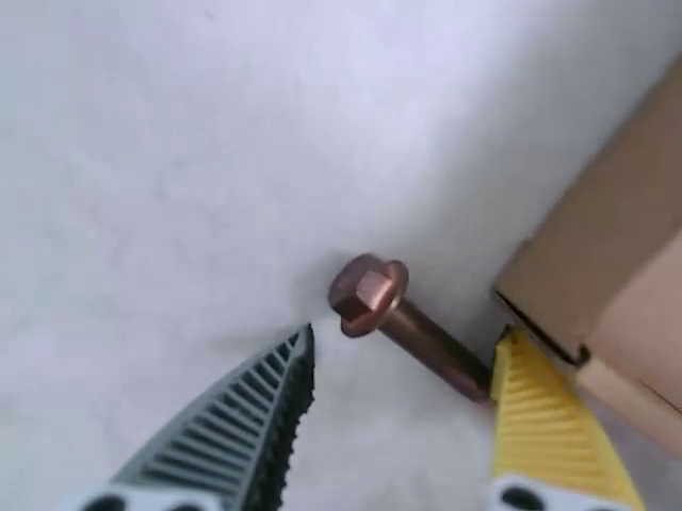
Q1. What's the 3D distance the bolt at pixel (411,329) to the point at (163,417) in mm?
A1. ~66 millimetres

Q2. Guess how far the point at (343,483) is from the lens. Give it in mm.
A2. ~133 millimetres

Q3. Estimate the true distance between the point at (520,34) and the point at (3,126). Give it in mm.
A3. ~114 millimetres

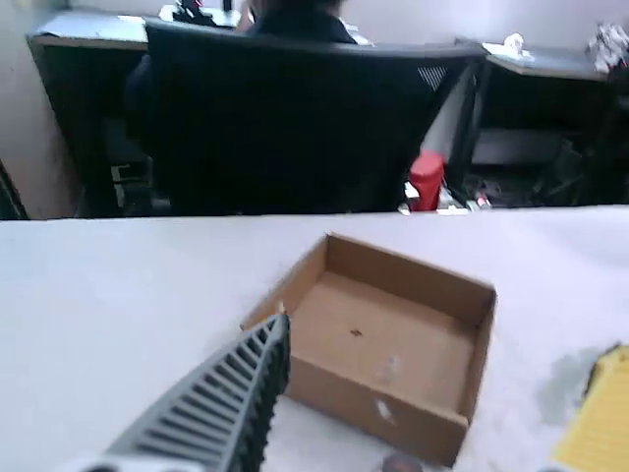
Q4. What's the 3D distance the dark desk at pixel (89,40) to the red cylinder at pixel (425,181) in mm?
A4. ~1076 millimetres

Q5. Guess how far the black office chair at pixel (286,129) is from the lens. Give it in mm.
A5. ~631 millimetres

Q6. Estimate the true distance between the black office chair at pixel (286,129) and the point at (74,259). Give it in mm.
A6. ~330 millimetres

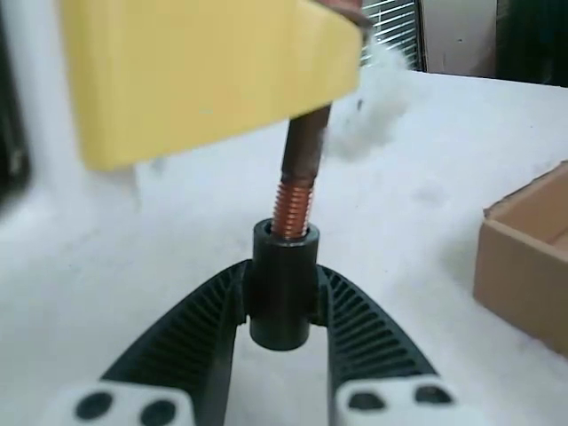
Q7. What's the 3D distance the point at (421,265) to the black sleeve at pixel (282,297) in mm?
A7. ~106 millimetres

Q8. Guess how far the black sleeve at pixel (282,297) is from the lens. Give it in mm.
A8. ~111 millimetres

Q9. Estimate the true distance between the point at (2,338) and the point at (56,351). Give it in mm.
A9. ~34 millimetres

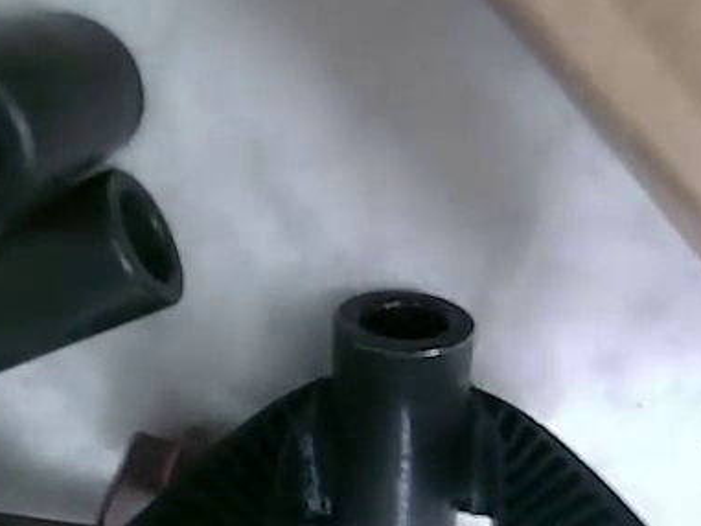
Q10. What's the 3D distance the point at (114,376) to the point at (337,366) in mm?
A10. ~33 millimetres

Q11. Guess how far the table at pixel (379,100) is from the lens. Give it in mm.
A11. ~106 millimetres

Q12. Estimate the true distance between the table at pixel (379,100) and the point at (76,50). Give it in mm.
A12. ~35 millimetres

